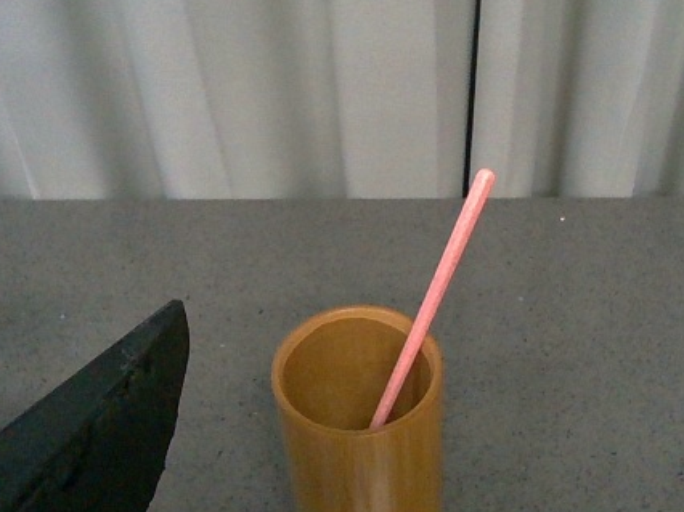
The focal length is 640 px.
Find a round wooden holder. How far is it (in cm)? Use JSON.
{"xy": [355, 475], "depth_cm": 28.4}
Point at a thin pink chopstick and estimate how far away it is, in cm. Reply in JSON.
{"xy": [434, 289], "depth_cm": 30.7}
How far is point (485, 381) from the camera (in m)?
0.459
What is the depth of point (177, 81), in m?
0.609
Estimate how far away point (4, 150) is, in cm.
67.4
